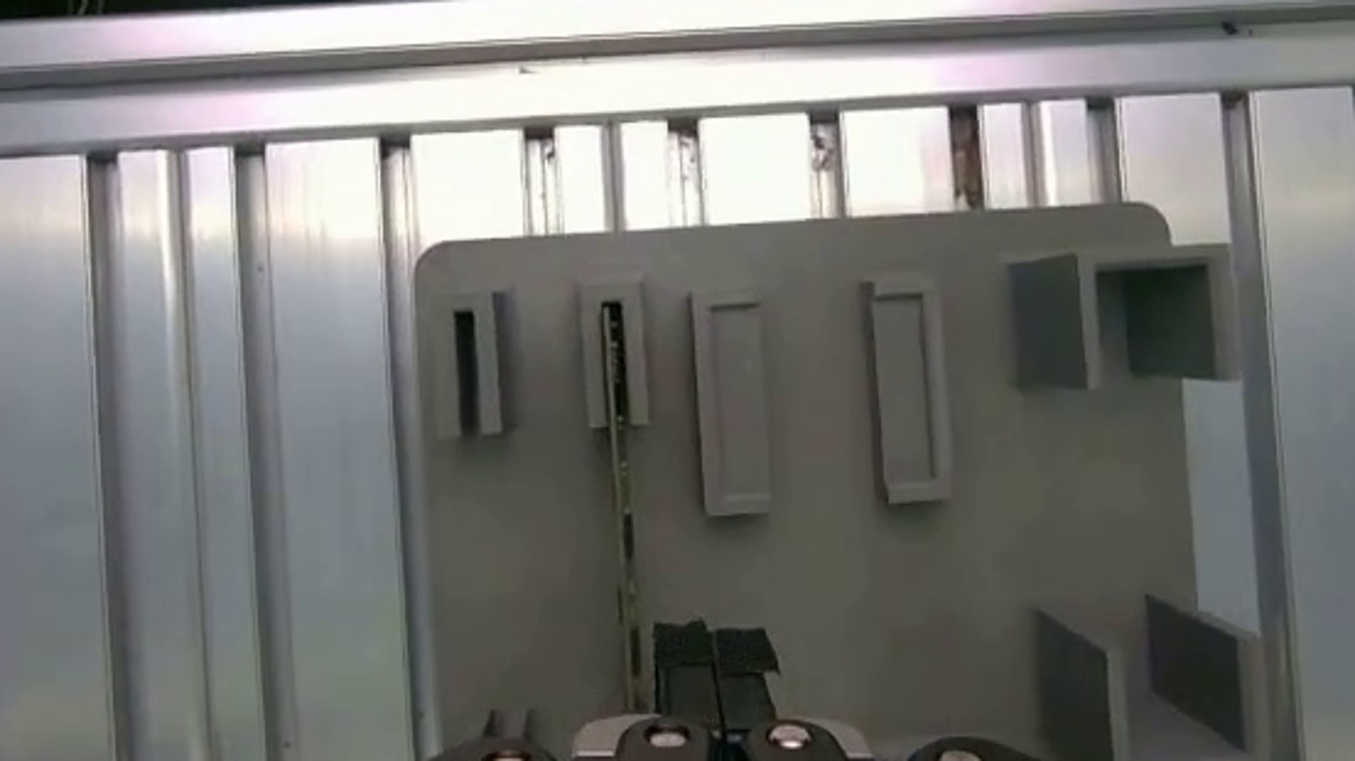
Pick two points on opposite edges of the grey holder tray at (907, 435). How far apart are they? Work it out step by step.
True span ≈ 20.7 cm
Edge pixels: (430, 534), (1187, 494)
Span in pixels = √((1187 − 430)² + (534 − 494)²) = 758 px
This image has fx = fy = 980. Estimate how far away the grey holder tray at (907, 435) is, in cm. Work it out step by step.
Depth = focal length × true span / span in pixels = 980 × 20.7 / 758 = 26.8 cm
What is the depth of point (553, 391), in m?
0.259
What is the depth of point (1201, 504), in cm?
27.1
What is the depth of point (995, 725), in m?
0.260
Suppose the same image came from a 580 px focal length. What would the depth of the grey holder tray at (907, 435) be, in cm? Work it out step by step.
Depth = focal length × true span / span in pixels = 580 × 20.7 / 758 = 15.8 cm
